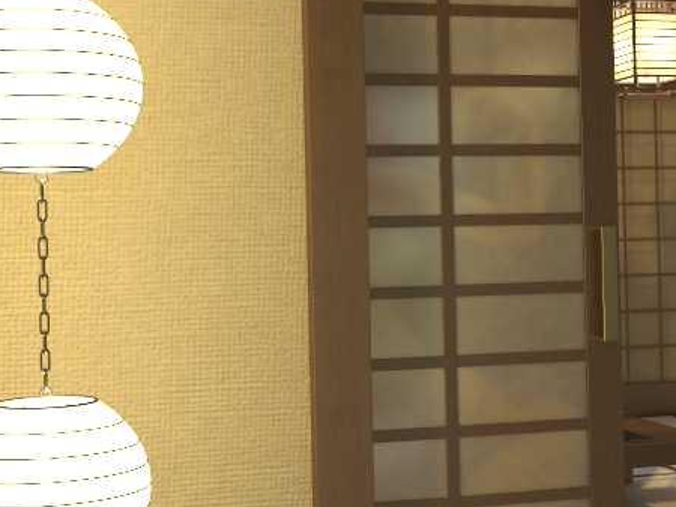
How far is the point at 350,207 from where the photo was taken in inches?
124

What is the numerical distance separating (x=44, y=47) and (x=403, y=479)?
162 cm

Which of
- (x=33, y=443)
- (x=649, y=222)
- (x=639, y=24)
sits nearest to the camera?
(x=33, y=443)

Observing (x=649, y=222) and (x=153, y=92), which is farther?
(x=649, y=222)

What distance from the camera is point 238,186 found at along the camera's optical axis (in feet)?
10.3

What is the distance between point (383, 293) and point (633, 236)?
617 cm

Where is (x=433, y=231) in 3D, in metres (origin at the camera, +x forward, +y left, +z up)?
(3.39, -0.24, 0.06)

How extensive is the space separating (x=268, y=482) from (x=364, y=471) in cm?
23

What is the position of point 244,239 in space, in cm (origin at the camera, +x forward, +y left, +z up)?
(315, 22, 3)

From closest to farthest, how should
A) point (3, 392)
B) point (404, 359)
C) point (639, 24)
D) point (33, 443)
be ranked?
point (33, 443), point (3, 392), point (404, 359), point (639, 24)

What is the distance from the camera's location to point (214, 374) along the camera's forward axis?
3132 millimetres

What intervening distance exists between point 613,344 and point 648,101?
6.05 metres

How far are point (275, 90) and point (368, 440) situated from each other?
0.86 metres

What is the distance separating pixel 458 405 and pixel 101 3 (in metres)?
1.33

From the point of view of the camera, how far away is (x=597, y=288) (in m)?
3.49

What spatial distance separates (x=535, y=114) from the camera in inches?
136

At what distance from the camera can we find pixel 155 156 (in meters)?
3.10

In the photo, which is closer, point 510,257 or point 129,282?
point 129,282

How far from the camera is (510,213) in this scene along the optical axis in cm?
344

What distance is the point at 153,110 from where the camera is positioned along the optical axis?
122 inches

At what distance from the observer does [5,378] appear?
3.02 m

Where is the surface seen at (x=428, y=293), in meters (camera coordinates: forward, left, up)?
(3.39, -0.23, -0.10)

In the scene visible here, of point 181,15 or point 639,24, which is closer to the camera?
point 181,15
